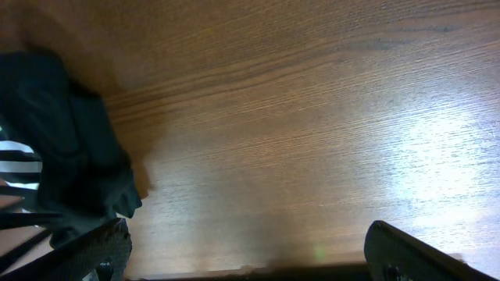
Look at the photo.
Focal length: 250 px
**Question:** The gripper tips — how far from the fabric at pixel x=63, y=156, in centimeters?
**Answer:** 31.7cm

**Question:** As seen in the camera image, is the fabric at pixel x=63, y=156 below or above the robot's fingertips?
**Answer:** above

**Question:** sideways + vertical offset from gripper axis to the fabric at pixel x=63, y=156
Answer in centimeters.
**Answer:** left by 23.1cm and down by 7.8cm

